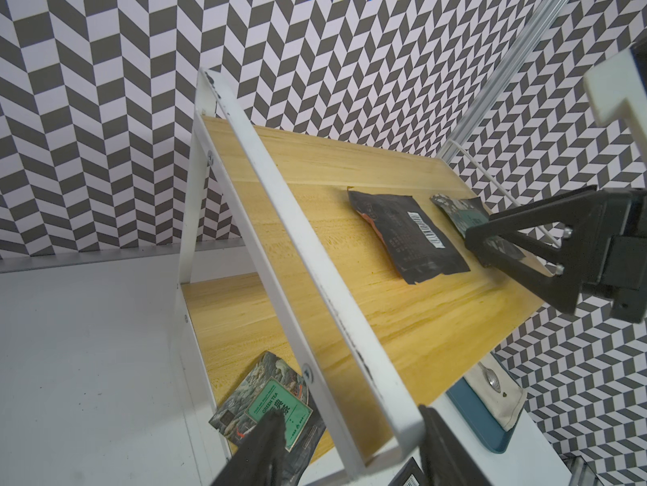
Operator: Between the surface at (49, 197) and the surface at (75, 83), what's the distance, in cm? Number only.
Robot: 14.7
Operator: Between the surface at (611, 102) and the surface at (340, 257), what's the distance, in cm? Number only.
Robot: 18.5
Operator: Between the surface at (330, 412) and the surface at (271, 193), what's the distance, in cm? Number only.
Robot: 8.8
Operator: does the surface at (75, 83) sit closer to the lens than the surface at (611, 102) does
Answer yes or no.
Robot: no
